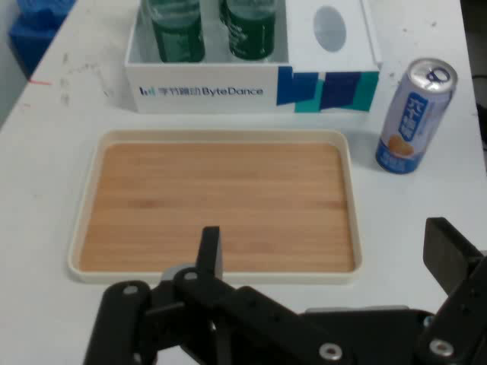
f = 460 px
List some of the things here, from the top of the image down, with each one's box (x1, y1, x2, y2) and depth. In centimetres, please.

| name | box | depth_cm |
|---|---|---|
| white cardboard box | [125, 0, 382, 113] | 54.6 |
| green bottle | [148, 0, 205, 63] | 53.7 |
| green bottle | [227, 0, 277, 61] | 55.1 |
| blue plastic bin | [9, 0, 75, 77] | 78.8 |
| blue beverage can | [376, 59, 458, 174] | 45.4 |
| wooden tray | [68, 131, 361, 284] | 51.7 |

